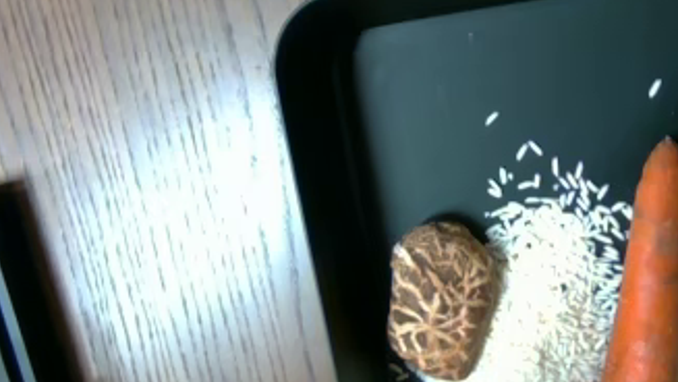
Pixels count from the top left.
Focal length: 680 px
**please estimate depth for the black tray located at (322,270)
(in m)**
0.25 metres

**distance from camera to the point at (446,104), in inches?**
10 inches

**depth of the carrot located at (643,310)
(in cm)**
23 centimetres

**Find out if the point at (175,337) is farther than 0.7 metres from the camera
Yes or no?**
no

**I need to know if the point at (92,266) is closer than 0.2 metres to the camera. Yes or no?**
no

